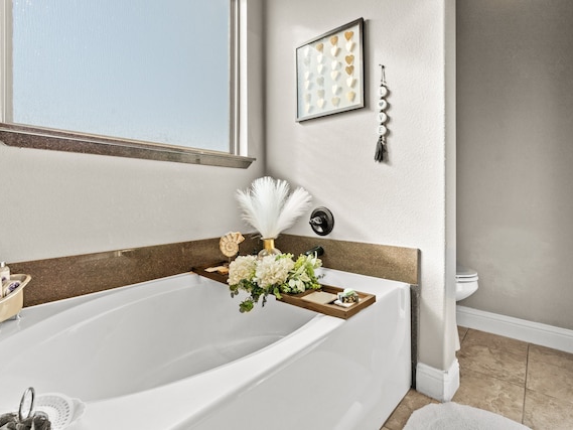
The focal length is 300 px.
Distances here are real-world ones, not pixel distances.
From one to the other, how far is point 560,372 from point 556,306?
0.45m

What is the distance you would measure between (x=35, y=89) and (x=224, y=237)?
992 mm

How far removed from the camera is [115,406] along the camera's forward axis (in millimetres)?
593

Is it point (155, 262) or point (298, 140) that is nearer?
point (155, 262)

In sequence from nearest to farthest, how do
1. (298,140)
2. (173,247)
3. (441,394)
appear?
(441,394) → (173,247) → (298,140)

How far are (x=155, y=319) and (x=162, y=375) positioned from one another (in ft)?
0.77

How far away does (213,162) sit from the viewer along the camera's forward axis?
175 centimetres

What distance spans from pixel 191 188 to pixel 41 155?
639 millimetres

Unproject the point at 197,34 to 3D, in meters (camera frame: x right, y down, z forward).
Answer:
(-0.52, -1.06, 1.79)

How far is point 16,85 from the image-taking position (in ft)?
3.95

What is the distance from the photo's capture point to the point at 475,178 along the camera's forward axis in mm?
2118

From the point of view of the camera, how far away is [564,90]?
1.75 meters

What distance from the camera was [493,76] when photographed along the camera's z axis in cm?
202

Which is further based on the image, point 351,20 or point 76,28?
point 351,20

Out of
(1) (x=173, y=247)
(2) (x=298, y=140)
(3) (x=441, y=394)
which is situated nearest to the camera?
(3) (x=441, y=394)

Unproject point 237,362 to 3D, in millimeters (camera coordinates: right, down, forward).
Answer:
(-119, 360, 737)

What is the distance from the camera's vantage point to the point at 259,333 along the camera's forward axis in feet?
4.74

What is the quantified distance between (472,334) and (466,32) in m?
2.18

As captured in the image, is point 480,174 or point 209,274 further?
point 480,174

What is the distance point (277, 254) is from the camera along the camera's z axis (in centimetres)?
154

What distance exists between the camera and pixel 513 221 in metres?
1.96

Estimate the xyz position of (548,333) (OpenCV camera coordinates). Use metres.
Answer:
(1.64, 0.74, 1.79)

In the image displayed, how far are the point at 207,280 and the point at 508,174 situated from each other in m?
2.06
